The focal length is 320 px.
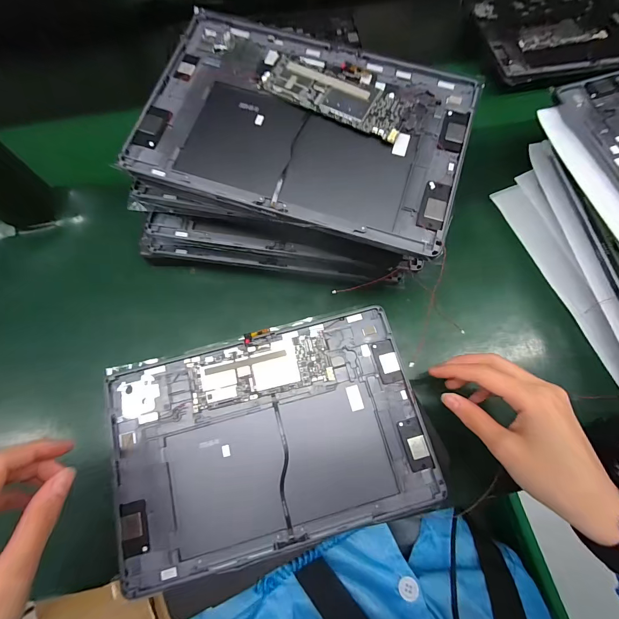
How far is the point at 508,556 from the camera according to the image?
1.230 feet

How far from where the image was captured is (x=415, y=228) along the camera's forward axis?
23.7cm

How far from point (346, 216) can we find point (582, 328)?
27.1 centimetres

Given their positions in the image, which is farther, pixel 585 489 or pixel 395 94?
pixel 395 94

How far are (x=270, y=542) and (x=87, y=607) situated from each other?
2.289 ft

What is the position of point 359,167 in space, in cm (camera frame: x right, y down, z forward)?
(3.9, -11.2, 25.5)

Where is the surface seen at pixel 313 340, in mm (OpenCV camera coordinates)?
(4, 28, 294)

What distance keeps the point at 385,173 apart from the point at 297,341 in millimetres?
158

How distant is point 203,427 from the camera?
276 millimetres

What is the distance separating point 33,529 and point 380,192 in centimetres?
30.2

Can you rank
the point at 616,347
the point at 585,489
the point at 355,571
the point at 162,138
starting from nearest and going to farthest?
the point at 585,489, the point at 162,138, the point at 616,347, the point at 355,571

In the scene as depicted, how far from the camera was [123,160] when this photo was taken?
251 mm

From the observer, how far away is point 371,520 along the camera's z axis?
9.84 inches

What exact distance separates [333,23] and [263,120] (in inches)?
12.18

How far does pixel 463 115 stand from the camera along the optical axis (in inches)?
10.22

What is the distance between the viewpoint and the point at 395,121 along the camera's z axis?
259mm

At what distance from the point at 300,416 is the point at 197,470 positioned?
9.5cm

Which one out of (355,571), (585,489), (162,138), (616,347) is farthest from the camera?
(355,571)

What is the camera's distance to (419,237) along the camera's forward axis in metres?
0.235

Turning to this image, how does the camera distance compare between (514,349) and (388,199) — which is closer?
(388,199)

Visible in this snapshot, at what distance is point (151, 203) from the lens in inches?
11.07

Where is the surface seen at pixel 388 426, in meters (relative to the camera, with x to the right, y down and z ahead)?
(0.068, 0.100, 0.275)

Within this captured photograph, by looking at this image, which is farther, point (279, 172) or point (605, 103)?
point (605, 103)
